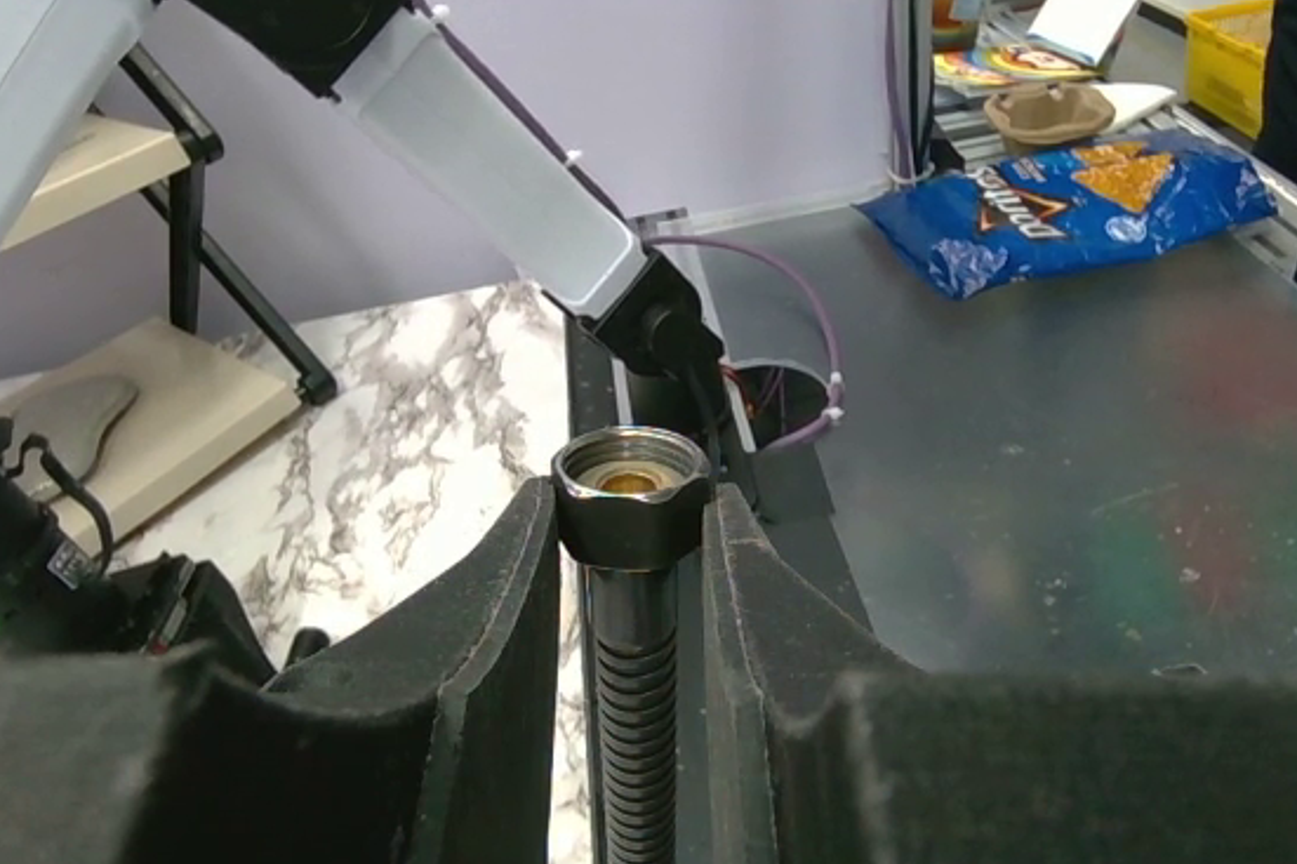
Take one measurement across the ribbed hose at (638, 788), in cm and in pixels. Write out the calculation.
Real size ≈ 1.3 cm
Opposite edges: (603, 788), (674, 788)
Apparent size = 674 − 603 = 71 px
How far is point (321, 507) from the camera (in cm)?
63.7
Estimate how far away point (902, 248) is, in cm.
74.5
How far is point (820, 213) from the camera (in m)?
0.858
